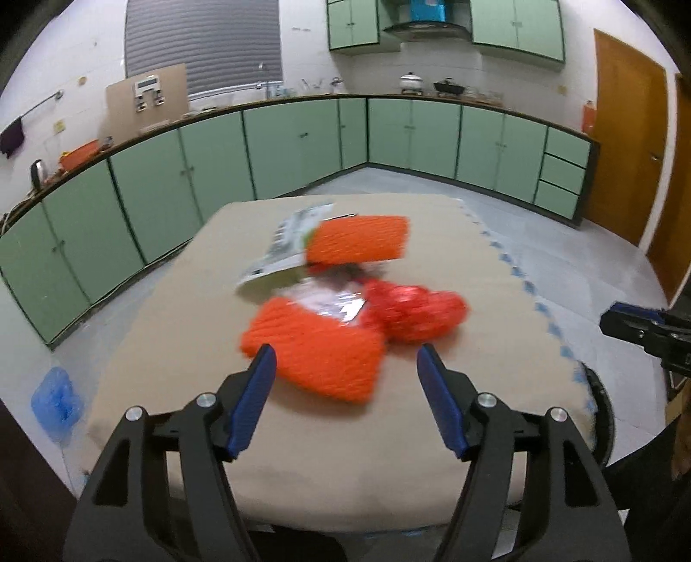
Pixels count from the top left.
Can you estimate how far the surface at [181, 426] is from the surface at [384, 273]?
Estimated: 31.9 cm.

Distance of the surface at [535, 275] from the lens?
The camera is 114.2 cm from the surface at [535, 275].

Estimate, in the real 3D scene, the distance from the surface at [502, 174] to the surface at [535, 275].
Roughly 110.6 cm in a straight line.

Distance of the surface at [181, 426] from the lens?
Close to 5.9 cm.

